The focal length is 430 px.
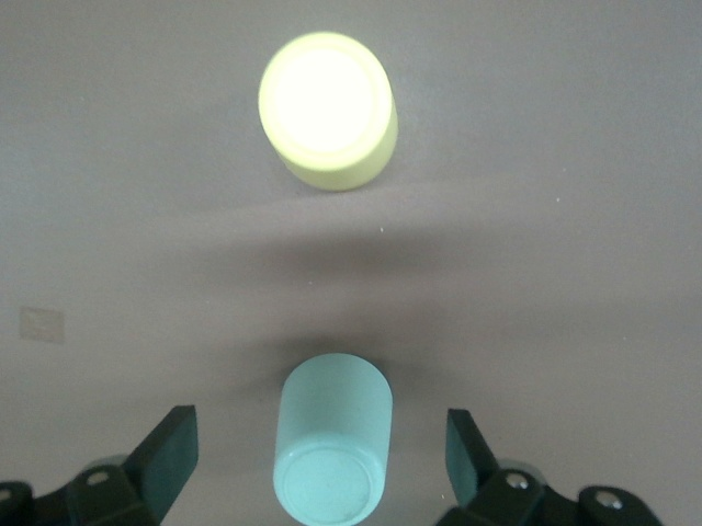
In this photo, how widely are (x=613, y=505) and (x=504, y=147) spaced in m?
0.208

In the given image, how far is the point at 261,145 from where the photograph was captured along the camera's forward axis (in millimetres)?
258

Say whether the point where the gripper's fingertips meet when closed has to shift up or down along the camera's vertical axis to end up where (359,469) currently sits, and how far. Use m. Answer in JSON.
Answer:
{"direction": "down", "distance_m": 0.039}

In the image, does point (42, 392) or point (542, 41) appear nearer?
point (542, 41)

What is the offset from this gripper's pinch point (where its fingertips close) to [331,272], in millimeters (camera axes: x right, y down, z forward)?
(-3, -55, 108)

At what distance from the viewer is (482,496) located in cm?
9.9

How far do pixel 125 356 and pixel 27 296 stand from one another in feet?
0.244

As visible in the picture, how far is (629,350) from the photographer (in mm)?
276

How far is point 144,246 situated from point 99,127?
76mm

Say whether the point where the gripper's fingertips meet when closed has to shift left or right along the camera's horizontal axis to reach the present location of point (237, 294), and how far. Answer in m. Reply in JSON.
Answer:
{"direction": "left", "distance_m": 0.065}

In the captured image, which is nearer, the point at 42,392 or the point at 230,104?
the point at 230,104

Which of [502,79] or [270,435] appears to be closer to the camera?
[502,79]

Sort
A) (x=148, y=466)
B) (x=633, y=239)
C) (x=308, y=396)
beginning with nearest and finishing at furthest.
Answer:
1. (x=148, y=466)
2. (x=308, y=396)
3. (x=633, y=239)

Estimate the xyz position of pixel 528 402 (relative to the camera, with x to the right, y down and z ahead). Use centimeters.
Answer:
(11.7, 9.3, 28.4)

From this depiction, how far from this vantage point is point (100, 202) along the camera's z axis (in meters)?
0.266

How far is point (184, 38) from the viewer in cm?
24.8

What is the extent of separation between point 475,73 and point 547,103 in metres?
0.047

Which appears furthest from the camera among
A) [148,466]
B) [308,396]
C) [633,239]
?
[633,239]

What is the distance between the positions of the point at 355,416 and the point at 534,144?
0.625ft

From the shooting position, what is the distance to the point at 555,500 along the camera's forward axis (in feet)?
0.342

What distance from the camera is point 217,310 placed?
0.909ft

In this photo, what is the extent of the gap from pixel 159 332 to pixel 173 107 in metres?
0.144

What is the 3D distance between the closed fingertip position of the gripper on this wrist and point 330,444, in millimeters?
47

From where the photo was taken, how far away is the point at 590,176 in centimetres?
25.8

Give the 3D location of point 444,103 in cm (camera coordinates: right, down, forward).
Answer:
(5.4, -9.6, 25.3)

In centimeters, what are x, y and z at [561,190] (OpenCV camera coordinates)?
(12.8, -4.6, 26.0)

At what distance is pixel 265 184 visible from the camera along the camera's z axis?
0.862 feet
